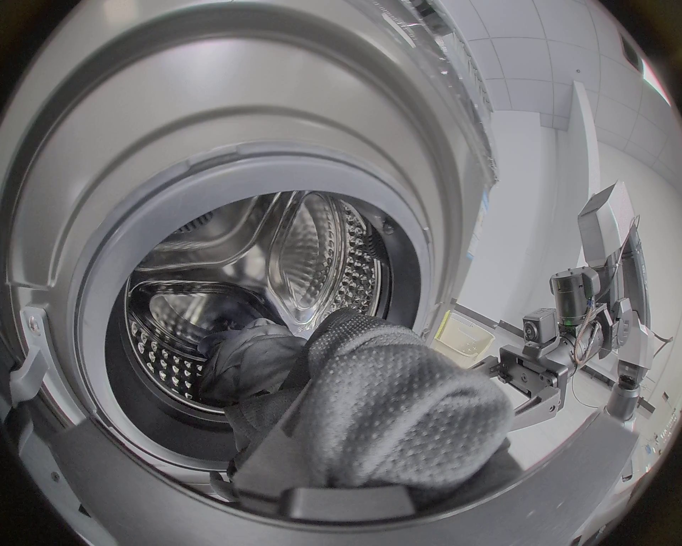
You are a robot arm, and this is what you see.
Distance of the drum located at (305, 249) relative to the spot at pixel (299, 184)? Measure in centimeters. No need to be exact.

around 38 centimeters

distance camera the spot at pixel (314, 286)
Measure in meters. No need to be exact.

around 0.50 meters

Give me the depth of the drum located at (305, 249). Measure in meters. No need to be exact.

around 0.45 meters

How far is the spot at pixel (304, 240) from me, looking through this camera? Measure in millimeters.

around 437 millimeters

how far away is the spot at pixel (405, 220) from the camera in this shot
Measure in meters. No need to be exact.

around 0.13 meters

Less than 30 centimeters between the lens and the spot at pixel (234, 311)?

no

